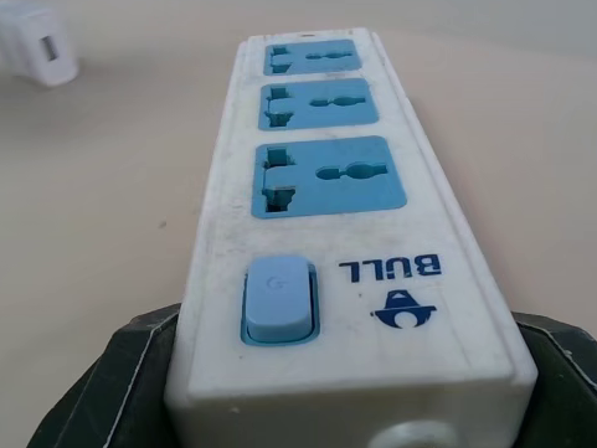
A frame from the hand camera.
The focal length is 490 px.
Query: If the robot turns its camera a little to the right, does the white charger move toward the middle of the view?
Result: No.
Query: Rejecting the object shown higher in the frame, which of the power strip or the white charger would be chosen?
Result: The power strip.
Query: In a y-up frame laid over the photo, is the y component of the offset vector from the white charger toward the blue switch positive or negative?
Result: Negative.
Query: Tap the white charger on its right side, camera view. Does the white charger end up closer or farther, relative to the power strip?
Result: Farther.
